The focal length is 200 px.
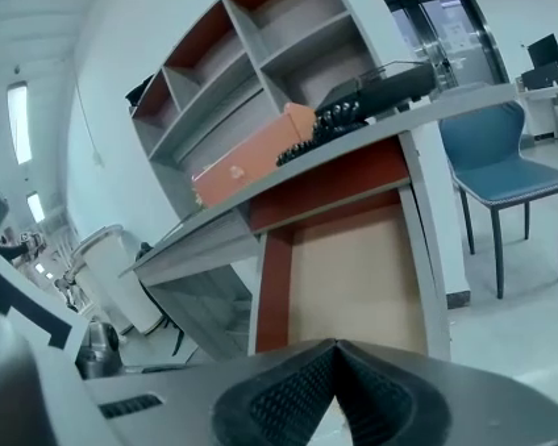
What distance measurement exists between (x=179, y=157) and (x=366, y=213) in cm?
90.0

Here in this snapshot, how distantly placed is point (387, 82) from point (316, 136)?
3.33 inches

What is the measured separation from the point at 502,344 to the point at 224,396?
83.5 cm

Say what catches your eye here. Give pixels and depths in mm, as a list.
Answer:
- dark keyboard (367,95): 151 mm
- blue chair (506,179): 408 mm

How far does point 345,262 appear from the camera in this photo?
0.231 metres

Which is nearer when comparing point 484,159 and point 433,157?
point 433,157

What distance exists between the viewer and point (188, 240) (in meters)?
0.363

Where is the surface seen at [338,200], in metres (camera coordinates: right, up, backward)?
(0.060, 0.024, -0.193)

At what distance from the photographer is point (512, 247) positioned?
1.687 ft

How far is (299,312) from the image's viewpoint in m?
0.244

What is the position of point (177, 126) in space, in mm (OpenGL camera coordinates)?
(-378, 340, -681)

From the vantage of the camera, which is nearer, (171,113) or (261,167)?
(261,167)

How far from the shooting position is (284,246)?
28.9cm

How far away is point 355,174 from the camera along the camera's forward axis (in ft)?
0.598

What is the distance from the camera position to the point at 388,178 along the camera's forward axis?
16.1 cm

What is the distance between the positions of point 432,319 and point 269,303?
182 mm

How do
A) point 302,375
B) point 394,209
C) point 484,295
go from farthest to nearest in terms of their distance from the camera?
1. point 484,295
2. point 394,209
3. point 302,375

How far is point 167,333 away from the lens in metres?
1.113
